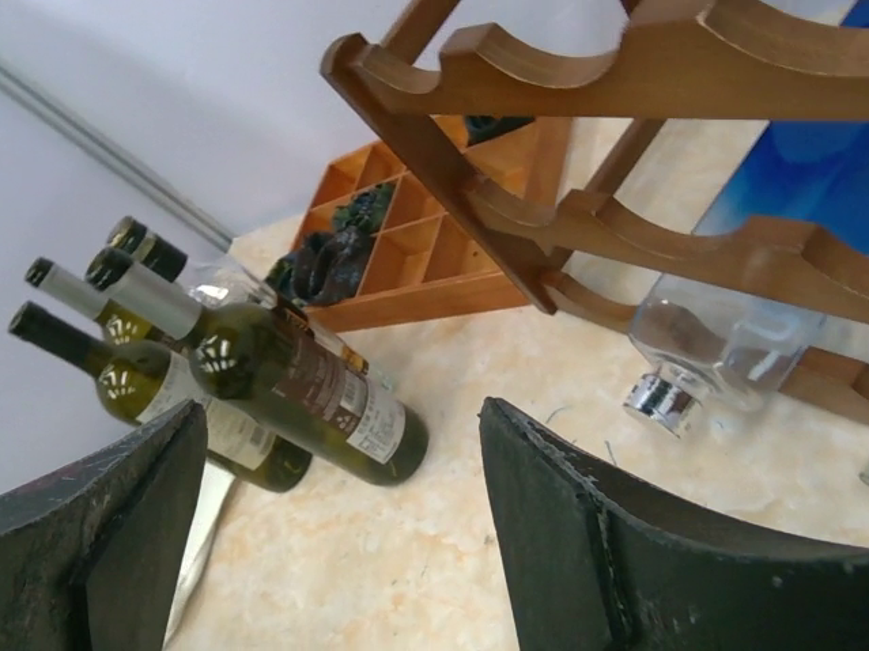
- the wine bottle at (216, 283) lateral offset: 10.6 cm left
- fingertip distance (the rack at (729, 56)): 14.0 cm
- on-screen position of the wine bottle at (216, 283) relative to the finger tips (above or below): Above
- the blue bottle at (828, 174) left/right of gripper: Right
